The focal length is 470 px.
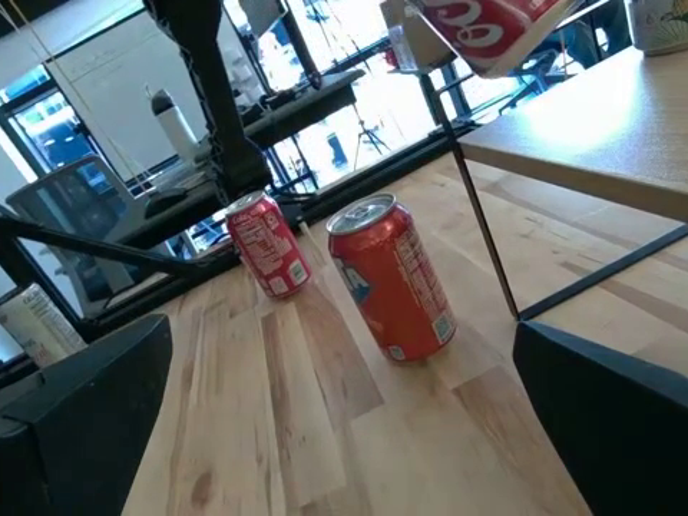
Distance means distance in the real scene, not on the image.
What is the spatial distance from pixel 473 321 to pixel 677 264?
14.4cm

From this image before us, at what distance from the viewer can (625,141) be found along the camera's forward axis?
0.661ft

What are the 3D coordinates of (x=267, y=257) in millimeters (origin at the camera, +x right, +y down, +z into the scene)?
(-90, -1, 540)

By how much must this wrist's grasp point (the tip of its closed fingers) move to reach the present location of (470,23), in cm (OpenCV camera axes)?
(5.7, -13.0, 11.6)

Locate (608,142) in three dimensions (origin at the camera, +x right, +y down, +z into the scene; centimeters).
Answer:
(11.2, -4.9, 20.7)

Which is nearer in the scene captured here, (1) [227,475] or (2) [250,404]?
(1) [227,475]

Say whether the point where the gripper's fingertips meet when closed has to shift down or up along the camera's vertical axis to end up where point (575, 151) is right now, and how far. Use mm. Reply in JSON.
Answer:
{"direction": "up", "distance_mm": 66}

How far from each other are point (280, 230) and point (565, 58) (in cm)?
322.0

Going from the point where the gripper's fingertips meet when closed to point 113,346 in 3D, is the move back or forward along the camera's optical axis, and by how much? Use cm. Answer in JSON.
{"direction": "back", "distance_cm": 2.8}

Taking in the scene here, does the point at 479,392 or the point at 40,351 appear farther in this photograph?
the point at 40,351

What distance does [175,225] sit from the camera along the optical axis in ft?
3.603

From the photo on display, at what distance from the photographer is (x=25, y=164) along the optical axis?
125.26 inches

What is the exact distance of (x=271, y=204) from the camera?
0.533 meters

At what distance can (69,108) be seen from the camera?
10.490ft

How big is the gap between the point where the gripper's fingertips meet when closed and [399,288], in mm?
226

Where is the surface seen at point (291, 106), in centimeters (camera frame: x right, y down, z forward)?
(-12.9, -36.7, 113.0)

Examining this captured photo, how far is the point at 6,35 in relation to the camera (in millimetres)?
2963

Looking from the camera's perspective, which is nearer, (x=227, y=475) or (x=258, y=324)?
(x=227, y=475)

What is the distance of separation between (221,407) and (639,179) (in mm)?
376

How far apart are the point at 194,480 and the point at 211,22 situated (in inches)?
18.91

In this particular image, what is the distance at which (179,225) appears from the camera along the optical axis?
1100 mm

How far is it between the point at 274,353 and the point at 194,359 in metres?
0.127

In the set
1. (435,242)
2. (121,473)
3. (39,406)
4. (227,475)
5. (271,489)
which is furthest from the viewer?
(435,242)

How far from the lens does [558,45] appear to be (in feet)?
10.394

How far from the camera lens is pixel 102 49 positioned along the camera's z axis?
3017 mm

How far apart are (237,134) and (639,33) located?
48.8 centimetres

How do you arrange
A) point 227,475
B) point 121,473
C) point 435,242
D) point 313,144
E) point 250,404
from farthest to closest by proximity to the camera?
point 313,144 → point 435,242 → point 250,404 → point 227,475 → point 121,473
